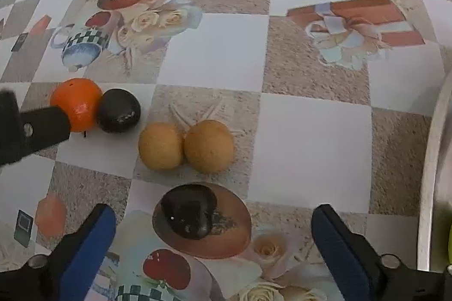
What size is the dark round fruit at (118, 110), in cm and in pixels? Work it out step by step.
Real size ≈ 2.6 cm
Edge pixels: (118, 88), (118, 133)
Size in pixels = 133 - 88 = 45 px
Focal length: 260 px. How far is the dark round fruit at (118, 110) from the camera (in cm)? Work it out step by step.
Depth = focal length · real size / size in pixels = 260 · 2.6 / 45 = 15.0 cm
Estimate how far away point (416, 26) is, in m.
0.142
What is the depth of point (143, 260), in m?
0.131
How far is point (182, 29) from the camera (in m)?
0.178
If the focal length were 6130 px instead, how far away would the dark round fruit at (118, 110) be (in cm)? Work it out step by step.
Depth = focal length · real size / size in pixels = 6130 · 2.6 / 45 = 354.2 cm
